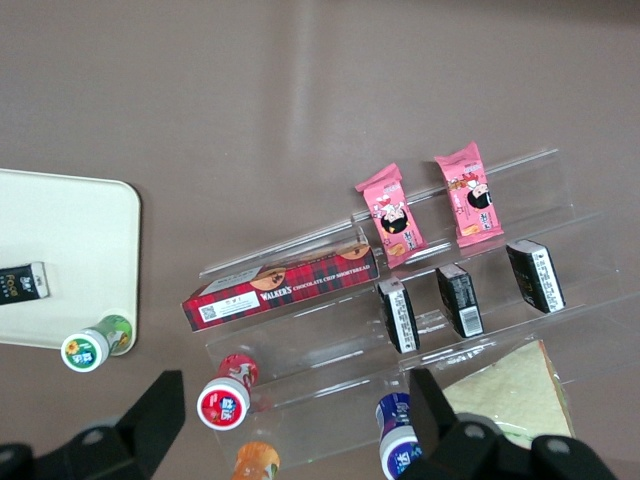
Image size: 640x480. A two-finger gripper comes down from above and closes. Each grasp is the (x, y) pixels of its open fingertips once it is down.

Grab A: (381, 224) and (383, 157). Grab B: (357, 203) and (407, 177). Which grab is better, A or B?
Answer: B

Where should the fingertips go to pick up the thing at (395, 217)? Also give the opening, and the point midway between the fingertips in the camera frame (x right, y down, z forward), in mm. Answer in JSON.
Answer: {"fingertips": [[354, 204], [414, 205]], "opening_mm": 79, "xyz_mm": [80, -47, 514]}

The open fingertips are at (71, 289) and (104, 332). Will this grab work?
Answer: No

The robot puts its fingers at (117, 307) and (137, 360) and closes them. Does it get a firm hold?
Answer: No

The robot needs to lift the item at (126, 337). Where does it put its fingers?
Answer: [[79, 322], [112, 365]]

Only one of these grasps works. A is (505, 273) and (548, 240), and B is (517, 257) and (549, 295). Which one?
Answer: A

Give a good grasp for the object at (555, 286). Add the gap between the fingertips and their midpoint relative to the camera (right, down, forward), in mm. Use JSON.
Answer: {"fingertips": [[505, 271], [561, 279]], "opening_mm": 66, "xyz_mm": [242, 40, 443]}

